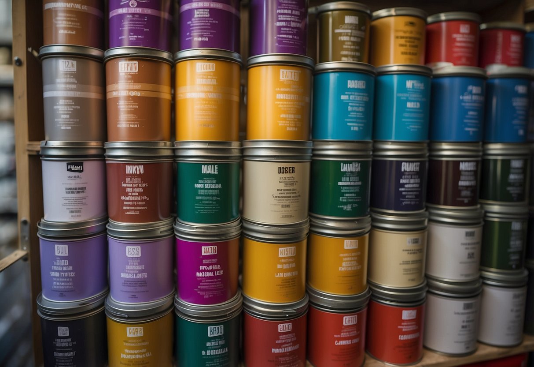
Input: Not the length, the width: how wide is the magenta paint can located at (207,261)? Answer in a sentence.
Output: Side to side, the width of the magenta paint can located at (207,261) is about 95mm.
Input: Distance of the magenta paint can located at (207,261) from the lens? Answer in a sentence.
Output: Relative to the camera, the magenta paint can located at (207,261) sits at a depth of 585mm.
Input: Looking at this picture, how long is the paint can located at (73,93)? Answer in a sentence.
Output: Judging from the image, the paint can located at (73,93) is about 142mm long.
Input: How much jaw opening does the brown paint can located at (138,94) require? Answer in a sentence.
Output: The brown paint can located at (138,94) has a width of 96mm.
Input: Does the green paint can located at (208,181) measure less than 60mm from side to side? (yes/no)
Output: no
